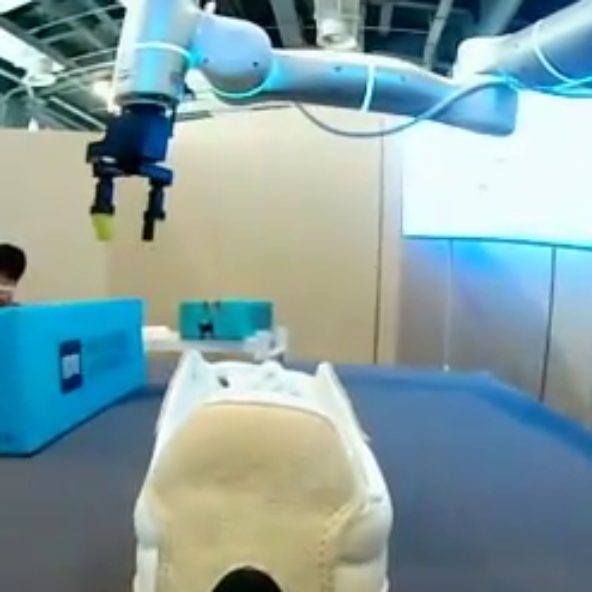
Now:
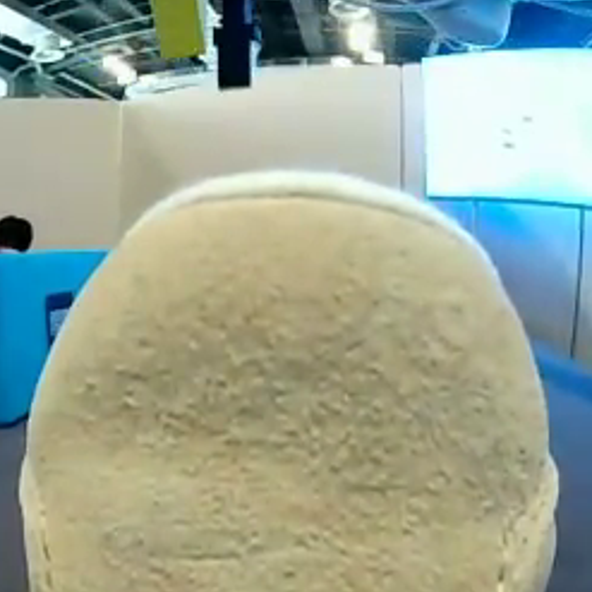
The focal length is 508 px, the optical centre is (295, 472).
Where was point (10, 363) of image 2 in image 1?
[29, 401]
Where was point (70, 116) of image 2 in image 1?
[63, 148]
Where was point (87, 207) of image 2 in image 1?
[79, 239]
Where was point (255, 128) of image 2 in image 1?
[240, 165]
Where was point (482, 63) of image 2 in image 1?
hidden
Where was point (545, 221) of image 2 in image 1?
[518, 259]
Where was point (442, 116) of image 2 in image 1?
[419, 159]
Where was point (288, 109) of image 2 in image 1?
[275, 149]
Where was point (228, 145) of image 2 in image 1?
[215, 181]
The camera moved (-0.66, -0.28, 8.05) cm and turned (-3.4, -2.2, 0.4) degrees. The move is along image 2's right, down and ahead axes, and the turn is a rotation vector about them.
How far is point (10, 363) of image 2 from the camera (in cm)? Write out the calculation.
In image 1: (29, 401)
Lens distortion: too large to triangulate
Depth by eye ≈ 36.2 cm
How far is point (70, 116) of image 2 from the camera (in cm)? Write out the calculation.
In image 1: (63, 148)
Lens distortion: too large to triangulate
Depth by eye ≈ 201.3 cm
